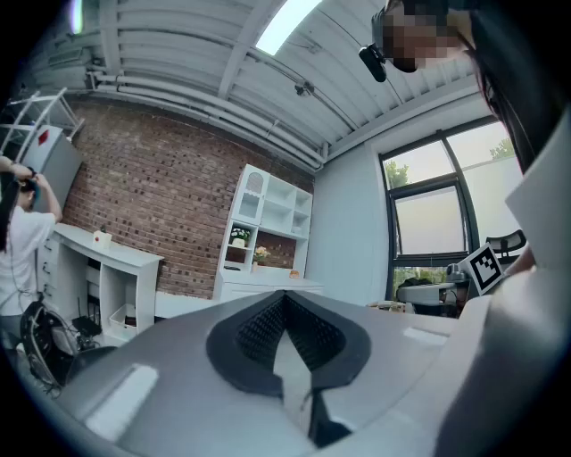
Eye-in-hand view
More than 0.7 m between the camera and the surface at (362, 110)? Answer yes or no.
Yes.
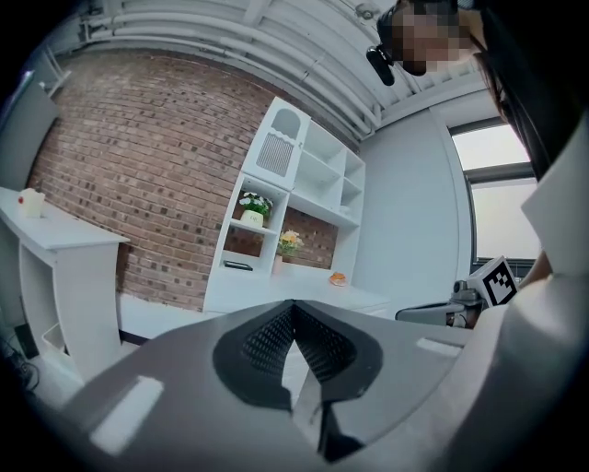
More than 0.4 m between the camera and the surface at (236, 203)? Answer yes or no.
Yes.
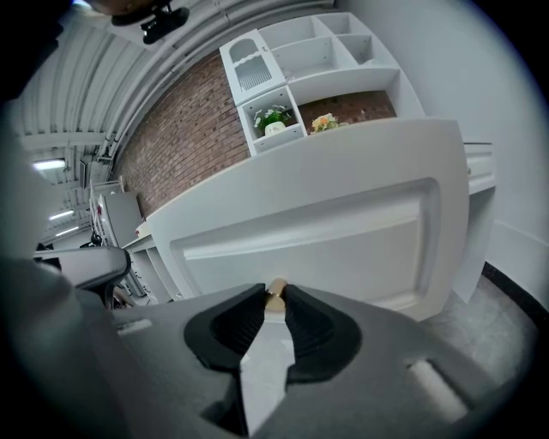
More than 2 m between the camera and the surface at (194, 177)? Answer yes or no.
No.
